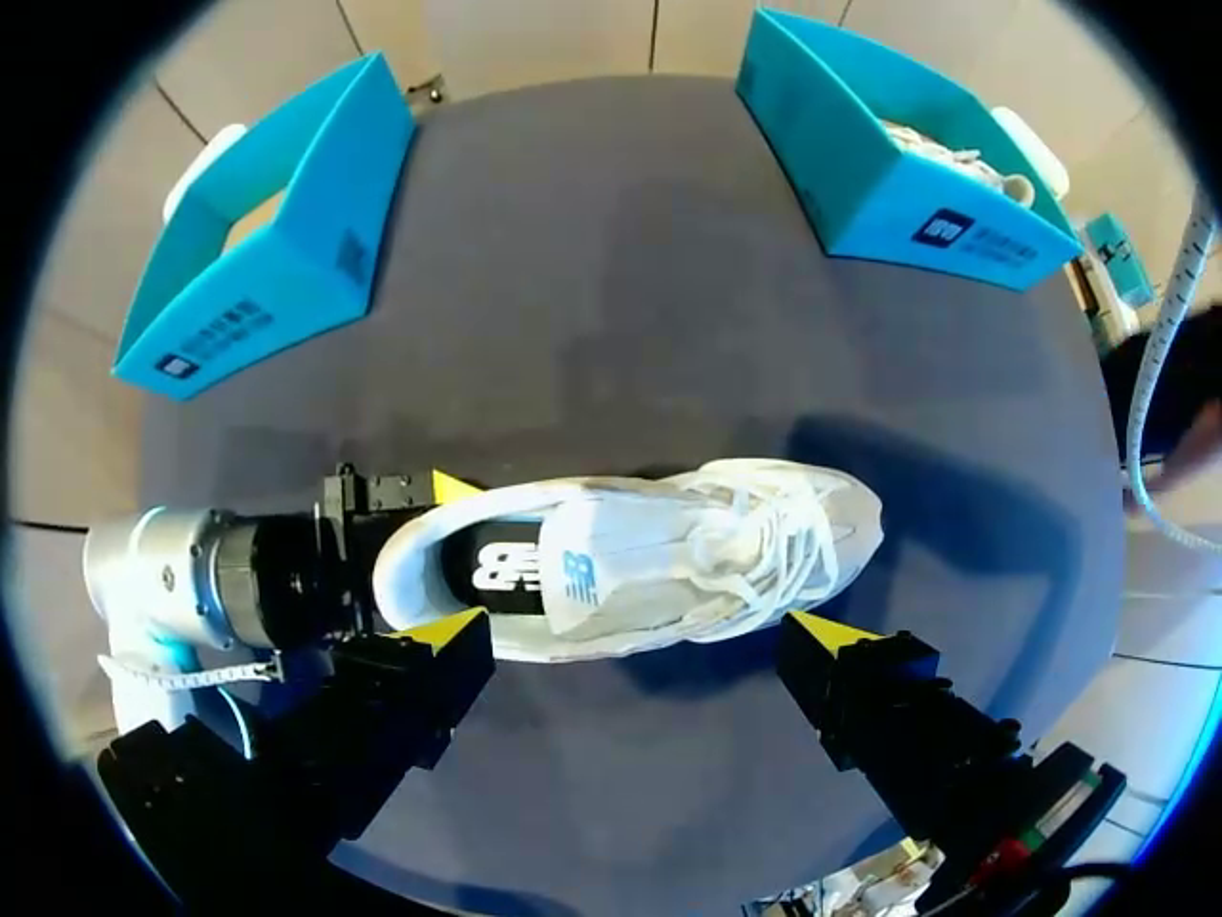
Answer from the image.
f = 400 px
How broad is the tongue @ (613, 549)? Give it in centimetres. 6.7 cm
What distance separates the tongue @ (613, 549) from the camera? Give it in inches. 6.7 in
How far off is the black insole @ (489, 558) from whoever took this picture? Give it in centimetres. 21.6 cm
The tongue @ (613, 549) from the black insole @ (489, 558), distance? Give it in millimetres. 89 mm
